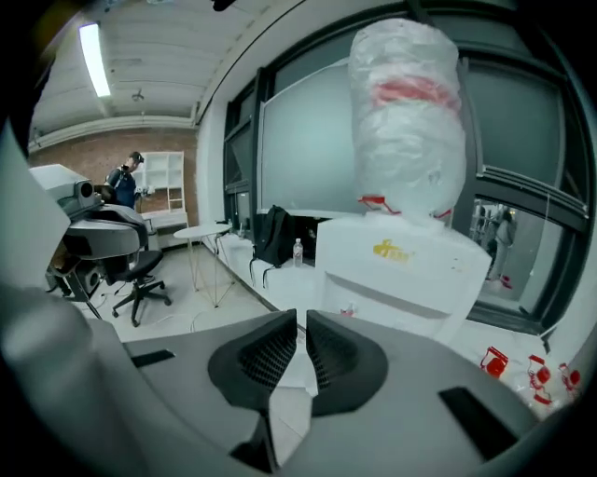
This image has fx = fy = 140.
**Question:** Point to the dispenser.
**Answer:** [400, 265]

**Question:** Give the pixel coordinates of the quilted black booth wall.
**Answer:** Quilted black booth wall not found

